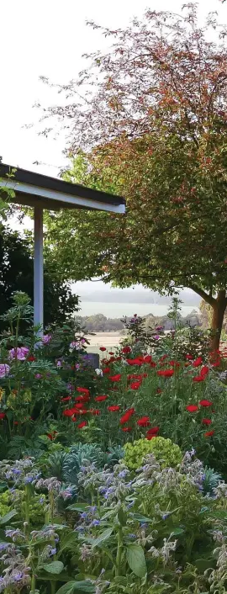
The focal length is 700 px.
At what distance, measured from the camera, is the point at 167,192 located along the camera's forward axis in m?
10.2

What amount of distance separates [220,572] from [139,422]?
6.42ft

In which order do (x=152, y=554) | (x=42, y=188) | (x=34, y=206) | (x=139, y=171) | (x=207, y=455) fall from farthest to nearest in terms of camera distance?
(x=139, y=171)
(x=34, y=206)
(x=42, y=188)
(x=207, y=455)
(x=152, y=554)

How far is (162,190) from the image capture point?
10.2m

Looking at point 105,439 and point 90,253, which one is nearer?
point 105,439

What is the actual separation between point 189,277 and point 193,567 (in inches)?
364

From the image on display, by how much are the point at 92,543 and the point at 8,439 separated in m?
2.23

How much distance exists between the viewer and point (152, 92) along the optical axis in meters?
10.7

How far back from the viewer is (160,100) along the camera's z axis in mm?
10624

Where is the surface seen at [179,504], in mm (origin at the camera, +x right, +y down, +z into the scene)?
(253, 794, 2676)

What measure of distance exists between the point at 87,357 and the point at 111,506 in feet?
11.3

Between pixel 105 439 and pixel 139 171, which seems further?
pixel 139 171

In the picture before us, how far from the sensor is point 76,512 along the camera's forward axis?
3.23 m

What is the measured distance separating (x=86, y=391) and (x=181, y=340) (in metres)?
4.64

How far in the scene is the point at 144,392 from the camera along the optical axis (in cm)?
508

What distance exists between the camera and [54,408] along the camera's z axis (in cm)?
515

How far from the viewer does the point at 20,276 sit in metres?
9.42

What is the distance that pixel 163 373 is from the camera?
4.80m

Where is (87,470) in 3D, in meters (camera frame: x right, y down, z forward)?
(-0.11, 0.69, 2.78)

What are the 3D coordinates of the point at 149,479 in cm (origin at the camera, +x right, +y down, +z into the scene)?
(14, 71, 270)

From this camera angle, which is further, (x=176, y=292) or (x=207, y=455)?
(x=176, y=292)

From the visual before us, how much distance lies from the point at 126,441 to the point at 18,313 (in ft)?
3.54

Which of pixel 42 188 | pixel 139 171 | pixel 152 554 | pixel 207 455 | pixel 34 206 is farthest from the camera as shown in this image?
pixel 139 171
